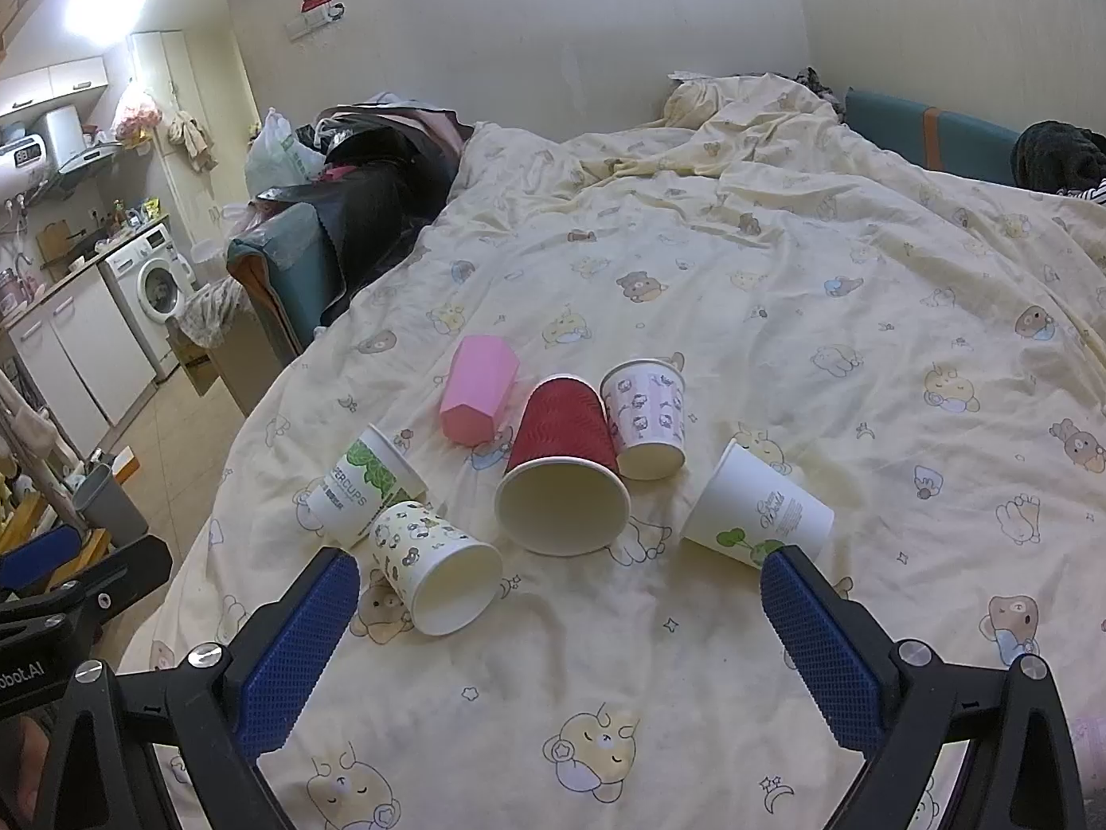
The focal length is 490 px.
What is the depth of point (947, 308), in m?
0.434
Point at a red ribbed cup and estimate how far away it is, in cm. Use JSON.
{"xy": [563, 475], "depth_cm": 29.9}
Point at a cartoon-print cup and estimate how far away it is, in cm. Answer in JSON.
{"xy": [435, 567], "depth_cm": 26.3}
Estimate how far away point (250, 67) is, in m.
1.225
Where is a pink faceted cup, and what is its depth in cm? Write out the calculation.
Location: (479, 388)
Endpoints: (446, 381), (508, 398)
Size in the image = √((508 − 446)² + (398 − 381)²) = 64 px
Real size ≈ 5.9 cm
Depth = focal length × real size ÷ size in the image = 490 × 5.9 ÷ 64 = 45.2 cm
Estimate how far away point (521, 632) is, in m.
0.283
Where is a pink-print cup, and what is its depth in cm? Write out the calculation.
Location: (646, 416)
Endpoints: (641, 358), (643, 480)
Size in the image = √((643 − 641)² + (480 − 358)²) = 122 px
Real size ≈ 9.3 cm
Depth = focal length × real size ÷ size in the image = 490 × 9.3 ÷ 122 = 37.4 cm
